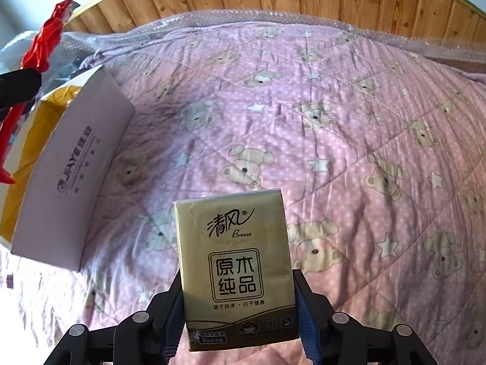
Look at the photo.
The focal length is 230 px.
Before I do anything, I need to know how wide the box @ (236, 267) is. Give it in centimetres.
Approx. 5.1 centimetres.

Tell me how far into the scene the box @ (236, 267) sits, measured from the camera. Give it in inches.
Approx. 3.9 inches.

